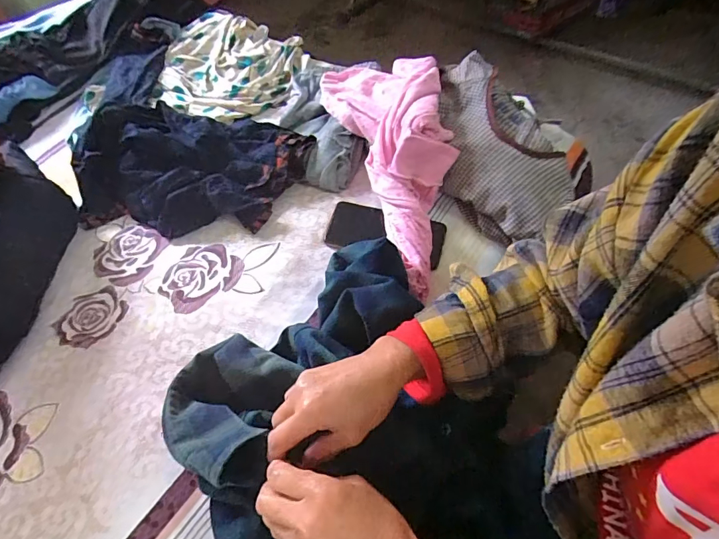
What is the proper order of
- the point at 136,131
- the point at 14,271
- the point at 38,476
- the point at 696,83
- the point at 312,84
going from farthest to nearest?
the point at 696,83 > the point at 312,84 > the point at 136,131 > the point at 14,271 > the point at 38,476

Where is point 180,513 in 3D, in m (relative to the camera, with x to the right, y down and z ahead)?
(-0.191, 0.261, 0.461)

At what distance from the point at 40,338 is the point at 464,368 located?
1.947ft

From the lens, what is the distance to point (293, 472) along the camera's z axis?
0.327 meters

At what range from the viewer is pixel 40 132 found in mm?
956

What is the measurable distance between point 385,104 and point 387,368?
0.495 metres

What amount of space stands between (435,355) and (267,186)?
0.426 metres

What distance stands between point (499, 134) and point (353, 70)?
0.351 metres

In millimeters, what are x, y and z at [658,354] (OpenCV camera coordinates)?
(162, 46, 234)

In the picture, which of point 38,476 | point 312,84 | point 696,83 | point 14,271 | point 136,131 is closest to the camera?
point 38,476

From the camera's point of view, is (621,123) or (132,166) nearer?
(132,166)

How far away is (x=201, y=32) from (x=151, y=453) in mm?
948

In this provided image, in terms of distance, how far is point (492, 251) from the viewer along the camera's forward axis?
0.624m

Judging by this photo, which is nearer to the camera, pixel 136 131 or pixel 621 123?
pixel 136 131

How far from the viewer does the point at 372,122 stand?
27.10 inches

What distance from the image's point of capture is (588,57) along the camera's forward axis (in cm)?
181.4

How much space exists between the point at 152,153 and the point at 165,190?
12.0 centimetres

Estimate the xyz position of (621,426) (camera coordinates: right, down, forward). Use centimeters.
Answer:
(15.9, 9.5, 26.2)

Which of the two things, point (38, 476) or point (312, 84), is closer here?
point (38, 476)

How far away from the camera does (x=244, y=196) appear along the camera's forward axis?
65.7cm

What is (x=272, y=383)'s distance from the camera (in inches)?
17.39

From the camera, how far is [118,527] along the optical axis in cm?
45.8

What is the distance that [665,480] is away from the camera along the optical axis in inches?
9.63
